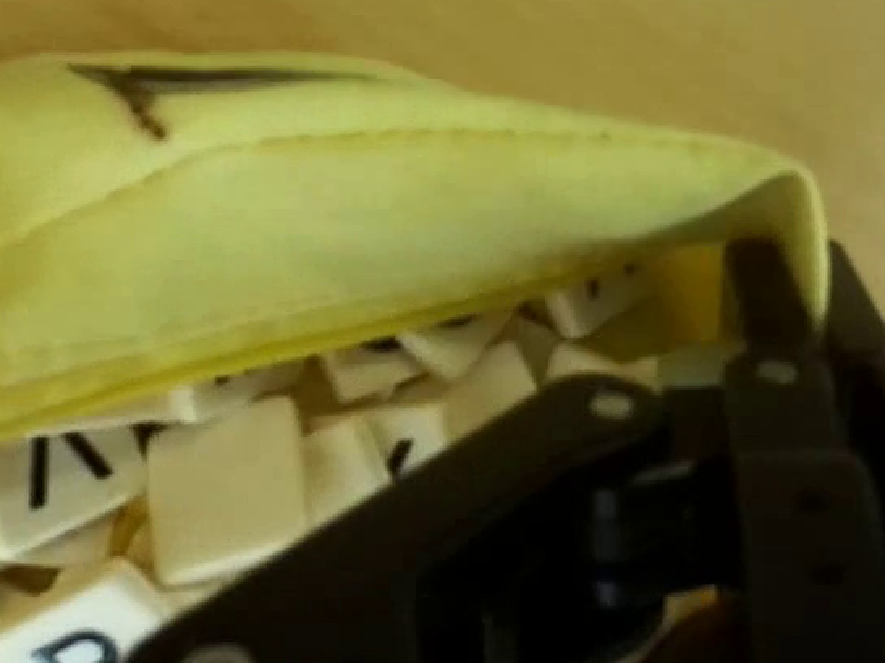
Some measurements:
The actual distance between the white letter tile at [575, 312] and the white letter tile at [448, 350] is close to 2 cm.
